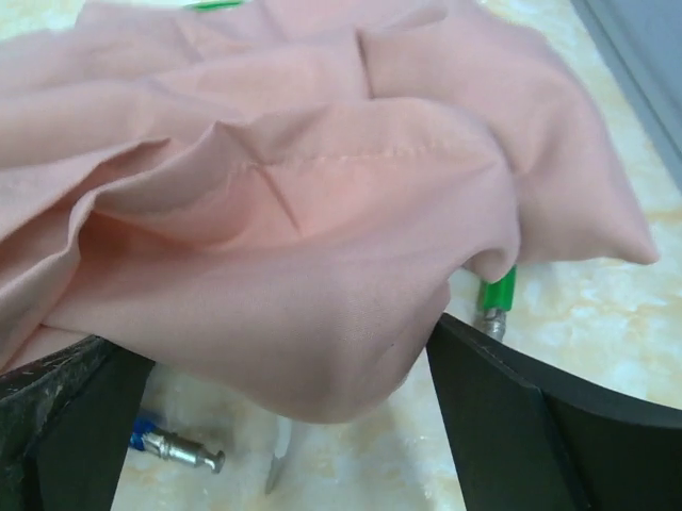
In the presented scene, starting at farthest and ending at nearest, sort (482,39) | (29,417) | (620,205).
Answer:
(482,39), (620,205), (29,417)

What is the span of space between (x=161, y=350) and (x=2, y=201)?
0.090 meters

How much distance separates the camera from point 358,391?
0.432ft

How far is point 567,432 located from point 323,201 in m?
0.108

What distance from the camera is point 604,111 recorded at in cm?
29.7

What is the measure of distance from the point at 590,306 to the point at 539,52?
0.402ft

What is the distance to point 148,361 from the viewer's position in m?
0.139

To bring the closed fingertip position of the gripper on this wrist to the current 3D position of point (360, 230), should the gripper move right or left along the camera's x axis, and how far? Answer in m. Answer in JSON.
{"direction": "right", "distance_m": 0.022}

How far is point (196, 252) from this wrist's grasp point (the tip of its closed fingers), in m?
0.041

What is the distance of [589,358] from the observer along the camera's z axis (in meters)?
0.223

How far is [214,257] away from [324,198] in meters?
0.044

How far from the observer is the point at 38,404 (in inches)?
3.11

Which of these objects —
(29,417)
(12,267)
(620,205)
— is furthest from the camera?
(620,205)

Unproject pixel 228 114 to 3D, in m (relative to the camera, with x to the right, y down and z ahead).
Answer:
(-0.048, -0.060, 0.193)

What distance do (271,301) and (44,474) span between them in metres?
0.061

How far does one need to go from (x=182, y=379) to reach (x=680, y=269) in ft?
0.836

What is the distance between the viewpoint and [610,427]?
67mm

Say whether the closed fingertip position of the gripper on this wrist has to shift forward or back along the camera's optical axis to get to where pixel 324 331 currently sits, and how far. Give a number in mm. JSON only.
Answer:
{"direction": "back", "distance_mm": 28}

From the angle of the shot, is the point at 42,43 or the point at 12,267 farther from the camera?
the point at 42,43

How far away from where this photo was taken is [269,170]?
170mm

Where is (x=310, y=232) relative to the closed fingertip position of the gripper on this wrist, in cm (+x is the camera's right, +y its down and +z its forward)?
(0.5, -2.9, 1.2)

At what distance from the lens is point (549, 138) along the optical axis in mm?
187

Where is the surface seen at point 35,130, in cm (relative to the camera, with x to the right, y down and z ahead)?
(-13.1, -5.4, 18.7)

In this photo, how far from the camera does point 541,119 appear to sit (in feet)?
0.616

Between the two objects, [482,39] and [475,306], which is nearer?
[482,39]

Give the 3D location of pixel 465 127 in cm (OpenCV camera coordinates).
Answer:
(4.3, -4.5, 16.5)

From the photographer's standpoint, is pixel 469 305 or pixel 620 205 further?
pixel 469 305
